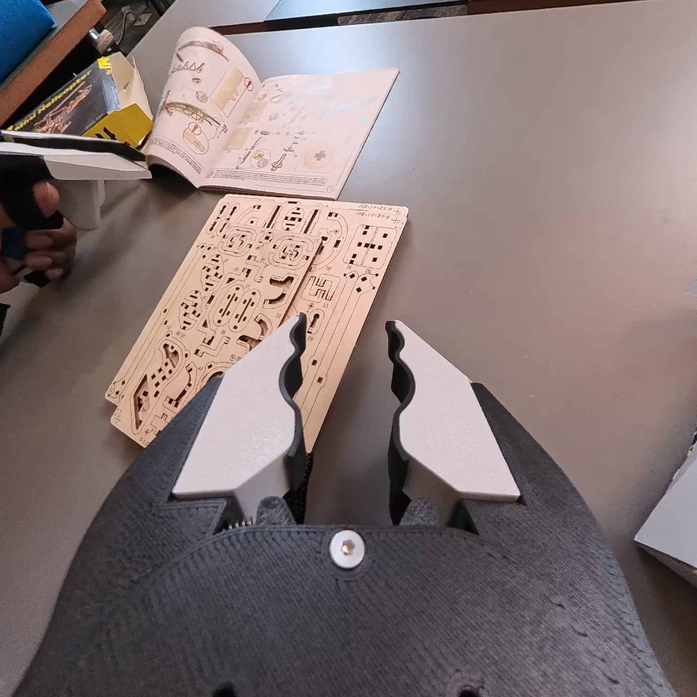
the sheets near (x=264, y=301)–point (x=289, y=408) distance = 0.12 metres.
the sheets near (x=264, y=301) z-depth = 0.19 metres.
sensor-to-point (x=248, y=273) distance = 0.20 metres.
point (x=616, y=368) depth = 0.13 metres.
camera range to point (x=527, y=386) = 0.14 metres.
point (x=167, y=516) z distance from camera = 0.06 metres.
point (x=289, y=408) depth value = 0.08 metres.
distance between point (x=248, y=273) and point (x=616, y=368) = 0.21 metres.
